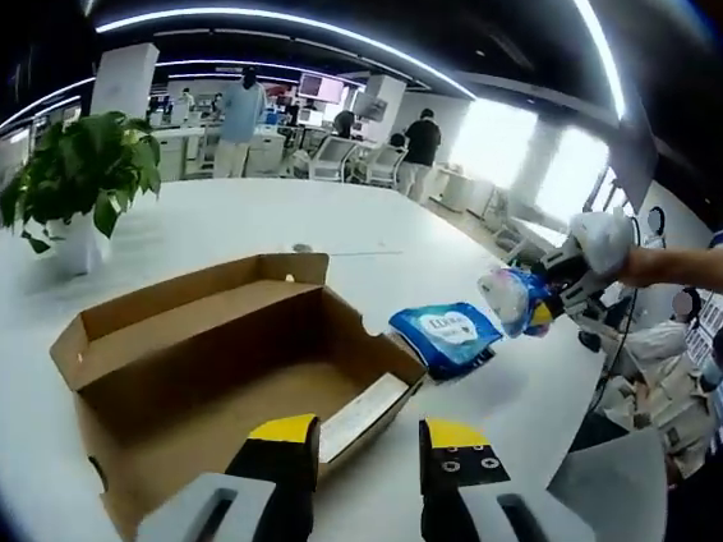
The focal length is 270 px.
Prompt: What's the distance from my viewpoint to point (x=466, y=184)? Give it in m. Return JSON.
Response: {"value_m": 4.012}

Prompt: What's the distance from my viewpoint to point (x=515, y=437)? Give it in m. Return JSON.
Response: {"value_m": 0.273}

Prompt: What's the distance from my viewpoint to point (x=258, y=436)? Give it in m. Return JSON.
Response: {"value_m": 0.079}

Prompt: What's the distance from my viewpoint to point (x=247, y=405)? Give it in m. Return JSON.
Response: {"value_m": 0.239}

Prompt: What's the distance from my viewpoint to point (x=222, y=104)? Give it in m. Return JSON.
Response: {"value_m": 1.832}

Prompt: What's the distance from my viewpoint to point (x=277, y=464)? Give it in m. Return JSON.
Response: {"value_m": 0.065}

